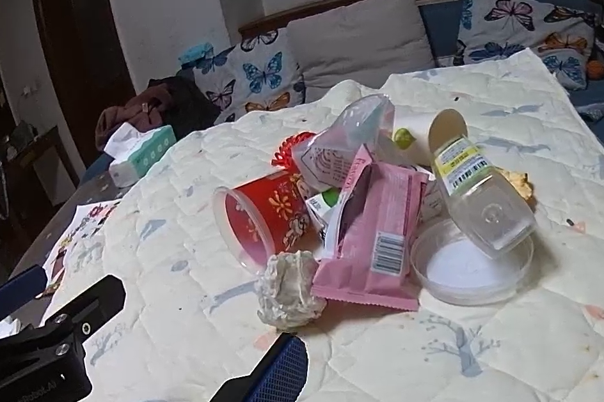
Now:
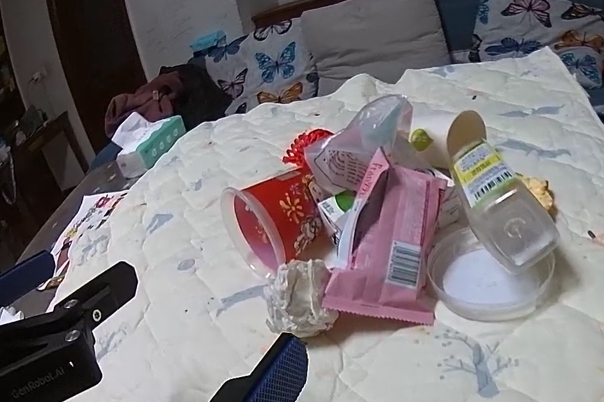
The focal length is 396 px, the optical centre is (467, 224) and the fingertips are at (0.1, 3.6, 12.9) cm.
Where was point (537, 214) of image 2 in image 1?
[514, 202]
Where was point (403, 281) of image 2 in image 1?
[387, 269]
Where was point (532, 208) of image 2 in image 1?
[509, 195]
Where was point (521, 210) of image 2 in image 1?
[497, 197]
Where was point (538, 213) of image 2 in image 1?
[515, 201]
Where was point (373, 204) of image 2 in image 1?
[358, 198]
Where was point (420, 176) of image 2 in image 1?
[403, 171]
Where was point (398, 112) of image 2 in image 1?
[380, 111]
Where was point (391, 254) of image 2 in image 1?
[375, 244]
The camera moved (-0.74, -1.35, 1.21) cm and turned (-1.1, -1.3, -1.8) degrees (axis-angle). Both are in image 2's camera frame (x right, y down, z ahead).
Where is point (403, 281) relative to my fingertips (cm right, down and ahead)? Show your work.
Same point in image 1: (387, 269)
Lens distortion: small
Corrected for the turn = (387, 269) rotated by (1.1, 1.3, 1.8) degrees = (395, 259)
Disparity in y = 259 − 281 = -22 px
Pixels from centre = 259 − 224 = 35 px
Depth = (focal length × move down − pixels from centre × move ahead) / disparity = (396 × (-1.35) − 35 × 1.21) / (-22) = (-534.6 − 42.35) / (-22) = -576.95 / (-22) = 26.2 cm
Right of the camera = (x − centre x) × depth / focal length = (403 − 467) × 26.2 / 396 = -4.2 cm
Down from the camera = (y − centre y) × depth / focal length = (281 − 224) × 26.2 / 396 = 3.8 cm
Offset = (right, down, depth) − fingertips = (-4.2, 3.8, 26.2) − (0.1, 3.6, 12.9) = (-4.3, 0.2, 13.3) cm
Between the fingers? no
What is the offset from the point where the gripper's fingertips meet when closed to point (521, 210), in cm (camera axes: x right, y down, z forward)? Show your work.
Same point in image 1: (497, 197)
Lens distortion: small
Corrected for the turn = (497, 197) rotated by (1.1, 1.3, 1.8) degrees = (507, 190)
Disparity in y = 190 − 210 = -20 px
Pixels from centre = 190 − 224 = -34 px
Depth = (focal length × move down − pixels from centre × move ahead) / disparity = (396 × (-1.35) − (-34) × 1.21) / (-20) = (-534.6 − (-41.14)) / (-20) = -493.46 / (-20) = 24.7 cm
Right of the camera = (x − centre x) × depth / focal length = (521 − 467) × 24.7 / 396 = 3.4 cm
Down from the camera = (y − centre y) × depth / focal length = (210 − 224) × 24.7 / 396 = -0.9 cm
Offset = (right, down, depth) − fingertips = (3.4, -0.9, 24.7) − (0.1, 3.6, 12.9) = (3.3, -4.5, 11.8) cm
Between the fingers? no
